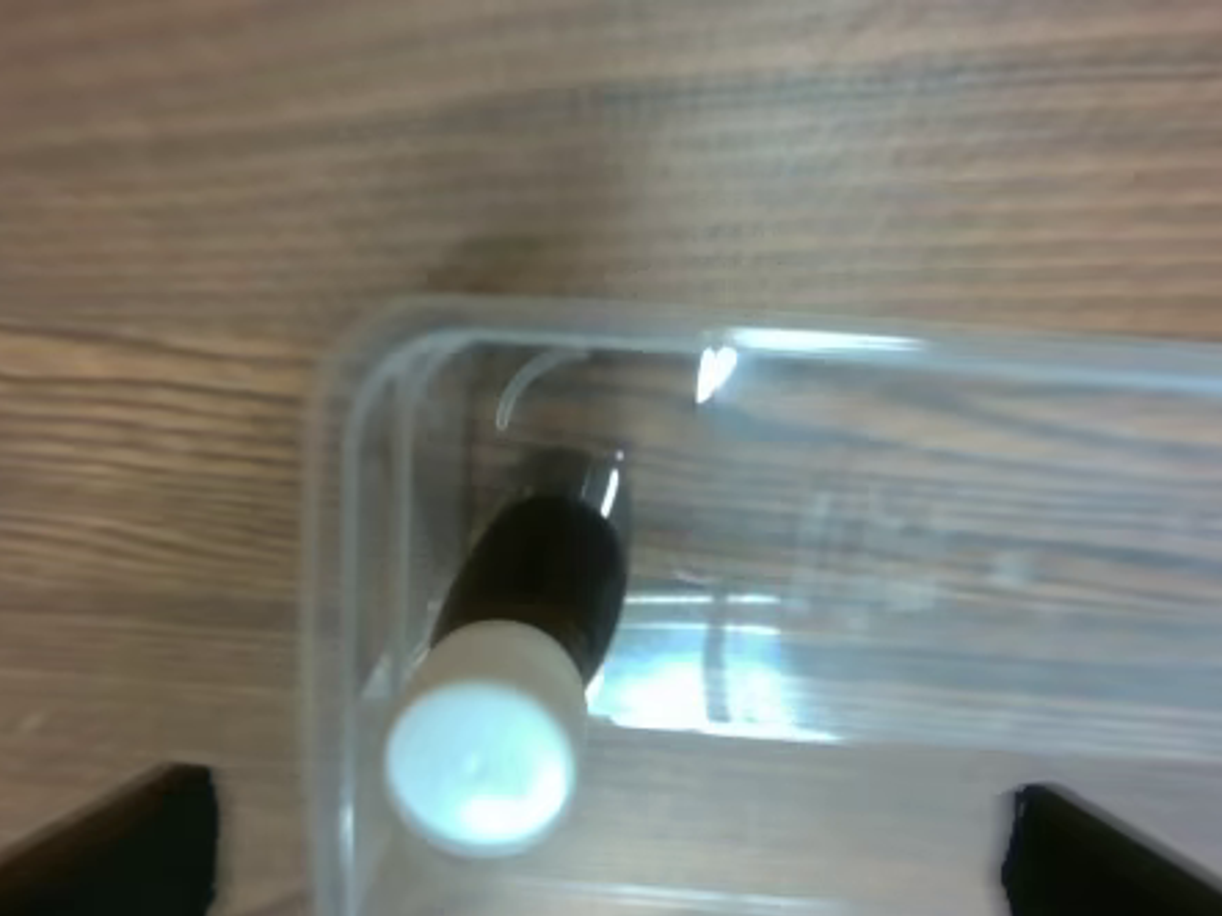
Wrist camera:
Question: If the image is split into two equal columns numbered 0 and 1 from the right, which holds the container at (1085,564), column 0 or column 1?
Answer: column 0

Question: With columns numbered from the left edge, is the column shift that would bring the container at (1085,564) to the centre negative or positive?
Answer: negative

